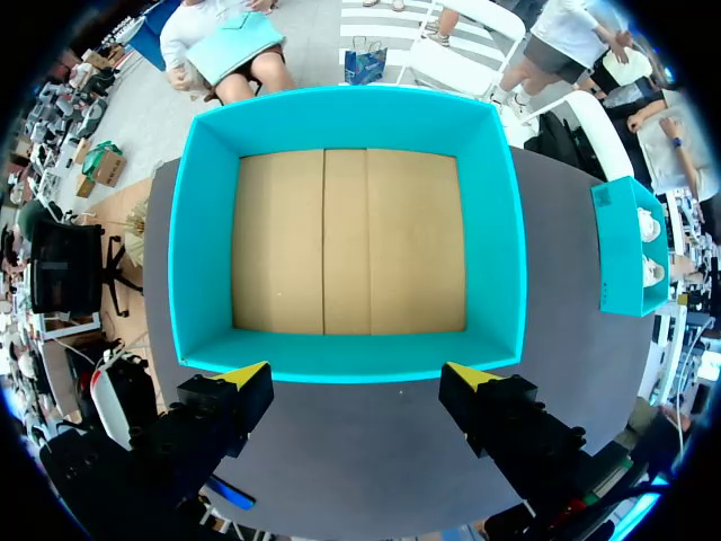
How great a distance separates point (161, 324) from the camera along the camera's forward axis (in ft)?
1.096

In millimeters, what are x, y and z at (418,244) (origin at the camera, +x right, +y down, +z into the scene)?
(86, -46, 333)

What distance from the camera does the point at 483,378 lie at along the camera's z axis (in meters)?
0.081

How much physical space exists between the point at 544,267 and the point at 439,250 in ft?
0.736

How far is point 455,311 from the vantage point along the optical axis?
0.335 m

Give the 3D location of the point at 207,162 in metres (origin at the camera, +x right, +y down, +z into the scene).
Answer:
(-0.199, -0.150, 0.243)

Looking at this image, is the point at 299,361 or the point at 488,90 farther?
the point at 488,90

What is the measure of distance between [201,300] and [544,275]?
21.50 inches

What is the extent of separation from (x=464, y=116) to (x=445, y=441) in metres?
0.516

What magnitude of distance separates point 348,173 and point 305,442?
0.452 metres

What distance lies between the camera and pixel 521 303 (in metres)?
0.200

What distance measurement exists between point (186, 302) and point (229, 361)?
0.084 metres

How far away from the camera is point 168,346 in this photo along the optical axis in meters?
0.334

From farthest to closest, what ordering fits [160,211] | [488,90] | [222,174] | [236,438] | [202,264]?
[488,90], [160,211], [222,174], [202,264], [236,438]

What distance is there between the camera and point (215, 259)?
288 millimetres

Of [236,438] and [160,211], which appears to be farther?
[160,211]

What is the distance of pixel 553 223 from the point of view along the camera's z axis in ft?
1.117

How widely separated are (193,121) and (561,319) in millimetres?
690

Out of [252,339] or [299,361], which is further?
[252,339]

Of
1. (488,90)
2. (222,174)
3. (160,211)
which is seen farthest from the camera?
(488,90)

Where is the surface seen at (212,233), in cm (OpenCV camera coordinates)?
(-19.8, -5.7, 27.7)

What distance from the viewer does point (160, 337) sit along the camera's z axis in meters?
0.334

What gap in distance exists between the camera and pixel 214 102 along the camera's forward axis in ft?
3.664
